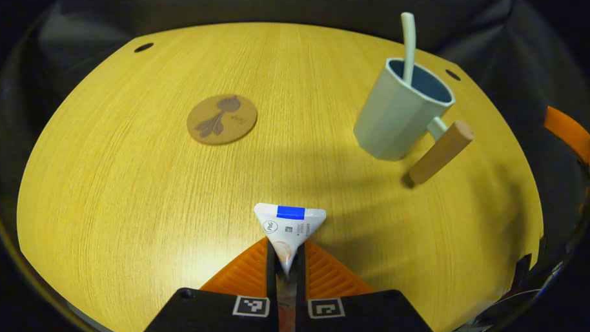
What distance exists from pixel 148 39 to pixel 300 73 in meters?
0.476

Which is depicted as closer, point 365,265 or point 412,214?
point 365,265

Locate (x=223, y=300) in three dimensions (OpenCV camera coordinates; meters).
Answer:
(-0.029, 0.064, 0.065)

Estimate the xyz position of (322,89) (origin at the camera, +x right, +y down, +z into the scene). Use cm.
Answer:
(4.0, -12.6, 28.0)

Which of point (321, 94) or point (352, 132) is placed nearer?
point (352, 132)

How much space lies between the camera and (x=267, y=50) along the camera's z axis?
33.3cm

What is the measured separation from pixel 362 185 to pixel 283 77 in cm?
20.7

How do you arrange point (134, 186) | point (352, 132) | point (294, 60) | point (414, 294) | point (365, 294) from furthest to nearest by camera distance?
point (294, 60) > point (352, 132) > point (134, 186) > point (414, 294) > point (365, 294)

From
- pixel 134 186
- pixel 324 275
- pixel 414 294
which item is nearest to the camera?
pixel 324 275

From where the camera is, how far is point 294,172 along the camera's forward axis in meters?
0.198

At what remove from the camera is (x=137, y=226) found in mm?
147

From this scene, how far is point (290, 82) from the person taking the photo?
10.90 inches

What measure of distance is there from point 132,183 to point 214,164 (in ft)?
0.326

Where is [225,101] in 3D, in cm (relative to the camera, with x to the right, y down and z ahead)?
(-8.8, -9.3, 23.9)

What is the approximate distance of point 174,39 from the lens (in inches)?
13.79

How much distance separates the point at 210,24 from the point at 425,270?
0.720 m

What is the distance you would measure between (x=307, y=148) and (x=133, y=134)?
219 millimetres

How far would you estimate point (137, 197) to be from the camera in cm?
16.2

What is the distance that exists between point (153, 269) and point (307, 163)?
0.190 meters

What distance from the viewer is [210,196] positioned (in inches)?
6.94

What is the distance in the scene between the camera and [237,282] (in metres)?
0.086

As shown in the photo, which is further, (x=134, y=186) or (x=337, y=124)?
(x=337, y=124)

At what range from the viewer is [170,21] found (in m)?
0.355
